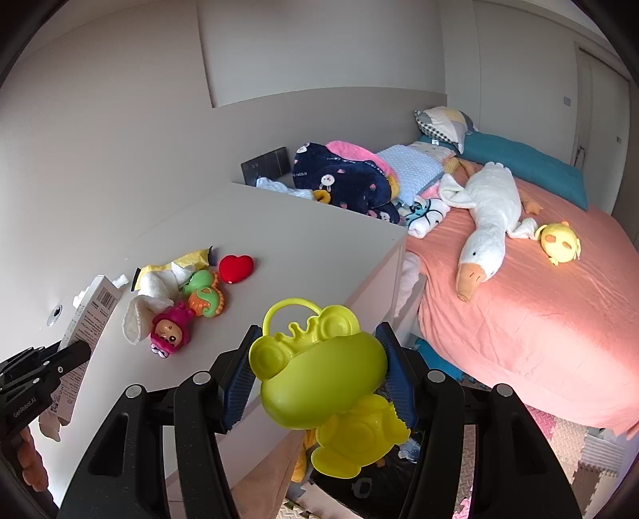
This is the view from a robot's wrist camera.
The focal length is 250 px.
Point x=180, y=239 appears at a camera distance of 0.417 metres.
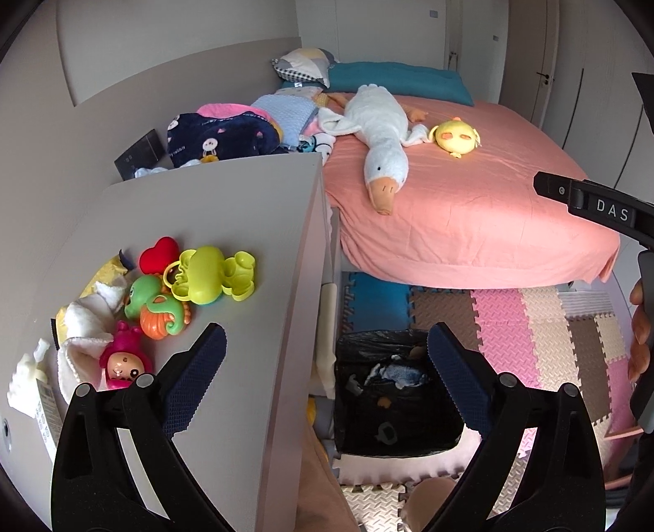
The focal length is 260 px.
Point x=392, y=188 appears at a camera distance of 0.684 metres.
